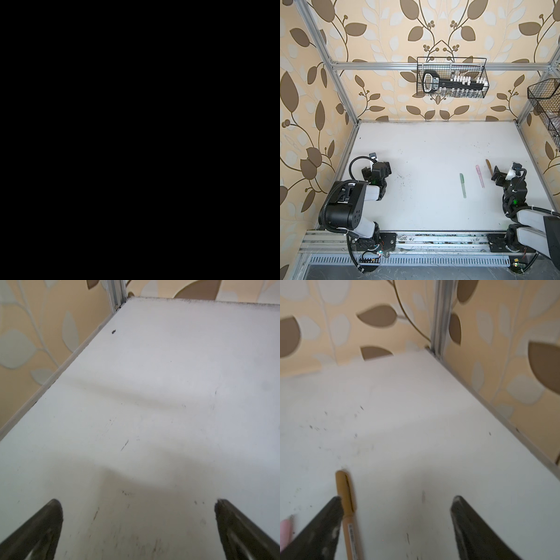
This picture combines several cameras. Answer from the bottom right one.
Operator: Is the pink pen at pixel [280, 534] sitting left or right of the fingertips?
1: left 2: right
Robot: 1
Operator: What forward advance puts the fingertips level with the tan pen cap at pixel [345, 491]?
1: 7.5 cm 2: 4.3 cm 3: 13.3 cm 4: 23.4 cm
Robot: 1
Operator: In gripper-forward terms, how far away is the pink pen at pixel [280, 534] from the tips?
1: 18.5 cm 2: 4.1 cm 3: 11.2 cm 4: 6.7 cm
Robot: 2
